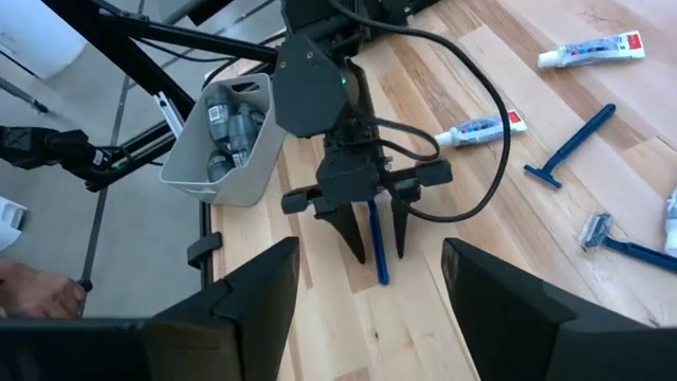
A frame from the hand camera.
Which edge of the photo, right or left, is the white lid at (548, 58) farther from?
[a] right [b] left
[b]
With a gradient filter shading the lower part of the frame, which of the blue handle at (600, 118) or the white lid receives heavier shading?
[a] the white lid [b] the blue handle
[b]
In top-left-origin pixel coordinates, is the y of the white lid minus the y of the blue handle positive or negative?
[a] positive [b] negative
[b]
